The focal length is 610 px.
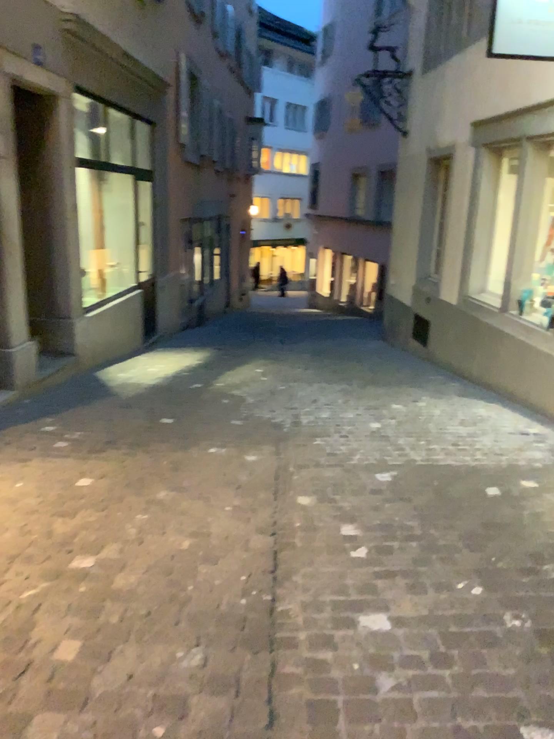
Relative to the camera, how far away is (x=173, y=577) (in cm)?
240

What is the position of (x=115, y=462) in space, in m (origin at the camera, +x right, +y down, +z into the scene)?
(-0.96, 0.60, 3.66)

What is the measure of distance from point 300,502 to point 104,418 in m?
1.99

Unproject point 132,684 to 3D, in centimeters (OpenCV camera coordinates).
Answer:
(-42, 96, 181)

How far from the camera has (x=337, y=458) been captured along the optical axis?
396 cm

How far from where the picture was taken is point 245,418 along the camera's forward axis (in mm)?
4887

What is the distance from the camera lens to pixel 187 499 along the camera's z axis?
3.17 m

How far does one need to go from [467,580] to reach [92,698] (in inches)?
58.7

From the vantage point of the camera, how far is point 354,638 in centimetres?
209

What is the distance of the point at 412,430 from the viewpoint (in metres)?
4.64

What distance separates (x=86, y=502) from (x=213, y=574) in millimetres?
938

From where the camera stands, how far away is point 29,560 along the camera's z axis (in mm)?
2465

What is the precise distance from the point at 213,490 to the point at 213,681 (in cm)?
150

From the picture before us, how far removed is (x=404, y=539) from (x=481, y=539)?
36cm

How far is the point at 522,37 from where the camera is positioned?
4.26 m

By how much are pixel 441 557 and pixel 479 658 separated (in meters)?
0.70

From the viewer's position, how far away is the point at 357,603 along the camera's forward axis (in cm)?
231

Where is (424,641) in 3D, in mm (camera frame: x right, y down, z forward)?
(504, 949, 2074)
